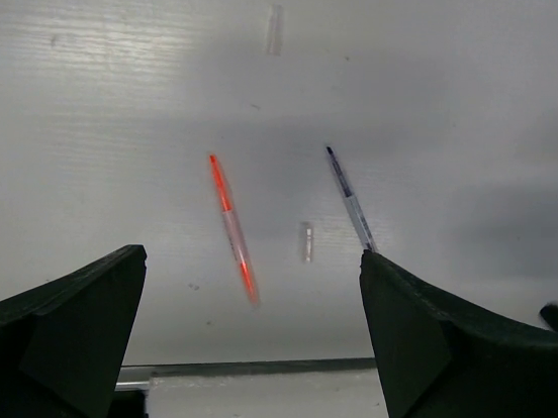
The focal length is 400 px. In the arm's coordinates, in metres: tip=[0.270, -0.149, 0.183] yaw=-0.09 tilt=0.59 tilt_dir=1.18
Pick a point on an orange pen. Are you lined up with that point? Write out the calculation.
Orange pen: at (230, 227)
Where the gripper would land: (217, 166)
Gap right in the picture ~ 0.010 m
Gap up in the picture ~ -0.051 m
Picture right, in the arm's axes = (cos(yaw), sin(yaw)) = (cos(-0.09), sin(-0.09)) = (0.996, -0.090)
Picture up, in the arm's axes = (-sin(yaw), cos(yaw)) = (0.090, 0.996)
Move = gap right * picture right + gap up * picture up = 0.010 * (0.996, -0.090) + (-0.051) * (0.090, 0.996) = (0.005, -0.052) m
Goal = tip + move = (0.270, -0.149) + (0.005, -0.052) = (0.275, -0.201) m
Length of the move = sqrt(0.005**2 + (-0.052)**2) = 0.052 m
Lined up (within 0.02 m)? 0.052 >= 0.02, so no
